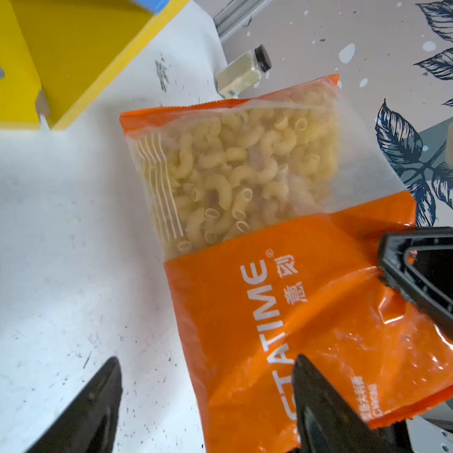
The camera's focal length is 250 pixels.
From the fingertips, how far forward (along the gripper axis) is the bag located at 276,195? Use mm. 104 millimeters
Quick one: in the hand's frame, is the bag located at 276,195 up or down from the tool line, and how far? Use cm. 2.3 centimeters up
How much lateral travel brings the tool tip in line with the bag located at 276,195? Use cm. 4.9 centimeters to the right
